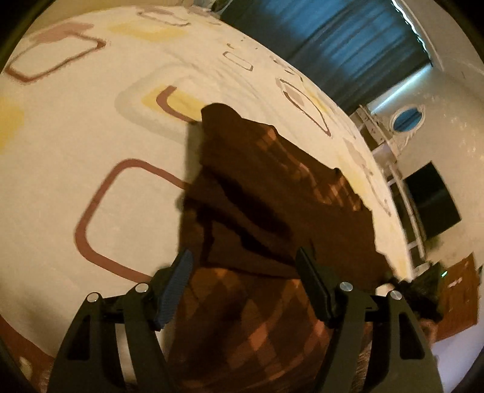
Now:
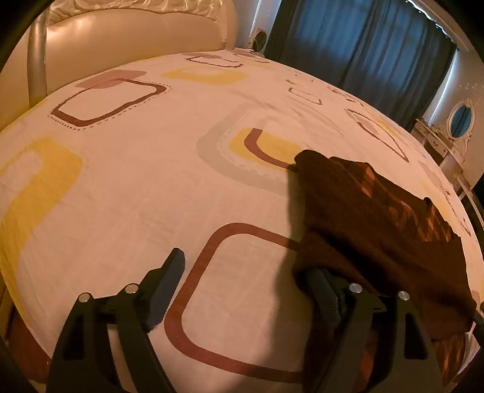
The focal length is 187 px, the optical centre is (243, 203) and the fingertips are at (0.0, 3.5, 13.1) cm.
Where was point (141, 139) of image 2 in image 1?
[71, 93]
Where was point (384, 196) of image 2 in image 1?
[281, 155]
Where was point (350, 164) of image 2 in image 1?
[251, 124]
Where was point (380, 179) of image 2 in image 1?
[282, 141]
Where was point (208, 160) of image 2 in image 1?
[121, 110]
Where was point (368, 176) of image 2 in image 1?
[268, 136]
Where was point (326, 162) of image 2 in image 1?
[225, 117]
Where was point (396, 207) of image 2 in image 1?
[289, 165]
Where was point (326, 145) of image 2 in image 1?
[235, 106]
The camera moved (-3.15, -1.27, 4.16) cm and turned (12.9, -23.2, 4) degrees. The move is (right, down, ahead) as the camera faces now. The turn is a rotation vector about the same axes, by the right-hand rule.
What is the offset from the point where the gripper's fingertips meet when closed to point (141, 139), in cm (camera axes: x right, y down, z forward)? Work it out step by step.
Same point in image 1: (71, 93)
Lens distortion: too large to triangulate
Estimated depth: about 17.6 cm
Right of the camera: about -11.4 cm
Down from the camera: about -7.1 cm
From the fingertips = (right, down, depth) - fingertips = (-11.4, -7.1, 17.6) - (0.0, 3.5, 13.1) = (-11.4, -10.6, 4.5) cm
Would closing now pinch that exact spot? no
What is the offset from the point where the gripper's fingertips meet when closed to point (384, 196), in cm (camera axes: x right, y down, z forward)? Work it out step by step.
Same point in image 1: (281, 155)
Lens distortion: too large to triangulate
Estimated depth: about 19.2 cm
Right of the camera: about 18.4 cm
Down from the camera: about -0.9 cm
From the fingertips = (right, down, depth) - fingertips = (18.4, -0.9, 19.2) - (0.0, 3.5, 13.1) = (18.4, -4.4, 6.1) cm
Would closing now pinch that exact spot? no
